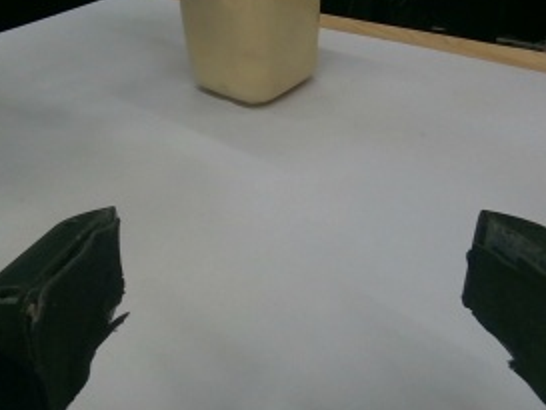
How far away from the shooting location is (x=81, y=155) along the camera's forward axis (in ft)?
0.946

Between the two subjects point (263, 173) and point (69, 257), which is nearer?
point (69, 257)

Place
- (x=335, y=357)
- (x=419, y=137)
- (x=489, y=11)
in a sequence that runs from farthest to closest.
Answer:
(x=489, y=11) → (x=419, y=137) → (x=335, y=357)

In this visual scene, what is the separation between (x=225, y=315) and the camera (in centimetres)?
18.6

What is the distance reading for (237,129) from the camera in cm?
30.5

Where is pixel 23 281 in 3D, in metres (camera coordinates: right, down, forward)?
(-0.037, 0.011, 0.062)

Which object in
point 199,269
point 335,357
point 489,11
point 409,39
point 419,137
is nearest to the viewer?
point 335,357

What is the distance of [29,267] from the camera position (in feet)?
0.219

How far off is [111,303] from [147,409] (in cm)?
9.1

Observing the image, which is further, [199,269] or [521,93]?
[521,93]

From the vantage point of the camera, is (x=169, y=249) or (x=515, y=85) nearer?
(x=169, y=249)

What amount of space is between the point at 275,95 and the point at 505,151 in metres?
0.156

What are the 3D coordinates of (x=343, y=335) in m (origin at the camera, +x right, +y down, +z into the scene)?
(0.028, 0.053, 0.177)

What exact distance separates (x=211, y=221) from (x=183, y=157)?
68 millimetres

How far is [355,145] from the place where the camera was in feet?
0.932

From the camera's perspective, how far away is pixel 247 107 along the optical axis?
33.0 cm

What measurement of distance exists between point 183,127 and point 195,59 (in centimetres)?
5.8

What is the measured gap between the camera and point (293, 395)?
6.23 inches

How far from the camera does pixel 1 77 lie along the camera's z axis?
40.2 centimetres

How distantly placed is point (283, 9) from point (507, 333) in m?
0.258

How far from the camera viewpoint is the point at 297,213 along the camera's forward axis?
235 mm

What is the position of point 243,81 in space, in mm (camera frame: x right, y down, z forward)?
(-22, -88, 310)
